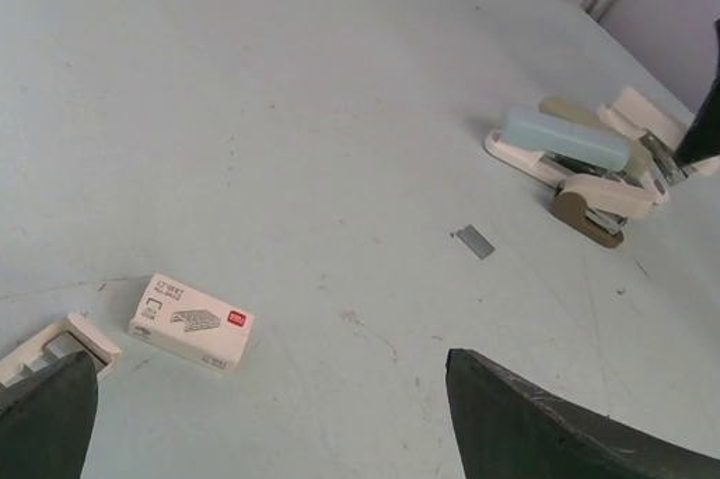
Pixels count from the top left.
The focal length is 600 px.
<question>how far is the closed staple box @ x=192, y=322 in front of gripper along the direction its pointing</question>
<answer>Around 91 mm.</answer>
<question>Exercise: find the lateral displacement from the fingertips to the closed staple box.</question>
<answer>Left 39 mm.</answer>
